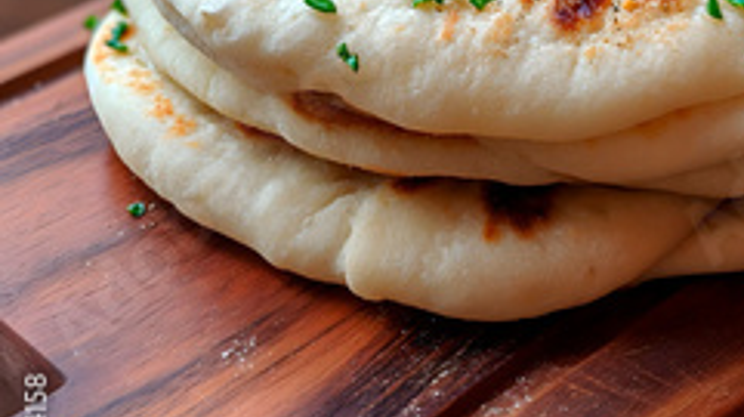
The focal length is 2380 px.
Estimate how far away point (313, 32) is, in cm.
51.3
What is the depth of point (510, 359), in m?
0.512
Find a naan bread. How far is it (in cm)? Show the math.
Pixel: (378, 211)
Endpoints: (106, 131), (643, 273)
Apparent size = √((643 - 106)² + (273 - 131)²) = 555 px
True size ≈ 12.2 cm
Distance = focal length × true size / apparent size = 2380 × 12.2 / 555 = 52.3 cm
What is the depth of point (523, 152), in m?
0.512
